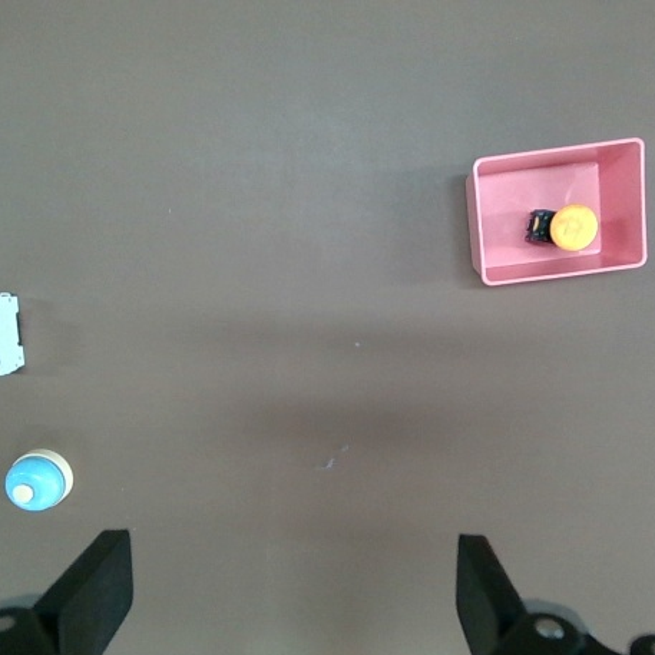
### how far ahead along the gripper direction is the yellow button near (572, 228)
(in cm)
31.6 cm

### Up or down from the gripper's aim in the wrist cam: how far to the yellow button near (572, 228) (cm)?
12.3 cm up

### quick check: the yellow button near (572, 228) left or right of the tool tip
right

